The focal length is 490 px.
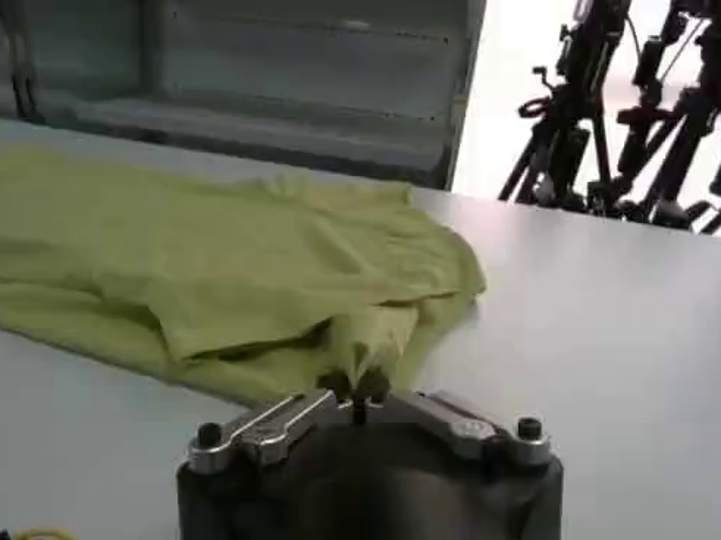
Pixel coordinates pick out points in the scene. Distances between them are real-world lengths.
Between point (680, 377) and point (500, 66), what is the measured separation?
1.16m

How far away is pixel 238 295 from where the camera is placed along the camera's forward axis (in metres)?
0.28

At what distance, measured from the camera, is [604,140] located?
1.09 m

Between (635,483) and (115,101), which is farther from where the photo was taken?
(115,101)

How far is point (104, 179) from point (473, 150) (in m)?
1.09

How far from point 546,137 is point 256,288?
950 mm

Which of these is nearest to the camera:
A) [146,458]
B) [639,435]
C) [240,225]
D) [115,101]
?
[146,458]

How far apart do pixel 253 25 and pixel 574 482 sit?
1.42 meters

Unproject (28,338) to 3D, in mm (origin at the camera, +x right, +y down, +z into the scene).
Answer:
(-183, 37, 258)

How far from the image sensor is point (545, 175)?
105.3 cm

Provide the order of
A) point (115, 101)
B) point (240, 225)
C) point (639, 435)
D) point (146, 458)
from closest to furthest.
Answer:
point (146, 458), point (639, 435), point (240, 225), point (115, 101)

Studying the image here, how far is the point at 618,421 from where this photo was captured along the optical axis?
245 mm

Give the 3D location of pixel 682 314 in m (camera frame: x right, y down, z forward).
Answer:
(0.231, 0.032, 0.356)

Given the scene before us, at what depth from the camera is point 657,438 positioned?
9.32 inches

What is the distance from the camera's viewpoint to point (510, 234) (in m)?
0.47

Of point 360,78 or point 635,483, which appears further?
point 360,78

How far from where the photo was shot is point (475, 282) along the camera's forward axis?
1.170 feet

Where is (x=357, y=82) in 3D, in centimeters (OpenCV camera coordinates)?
(-1.0, -50.9, 133.6)

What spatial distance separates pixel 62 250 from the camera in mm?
321

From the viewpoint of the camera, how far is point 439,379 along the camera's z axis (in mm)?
256

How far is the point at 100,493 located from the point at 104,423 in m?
0.04

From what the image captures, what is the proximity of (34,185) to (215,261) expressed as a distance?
0.789 ft
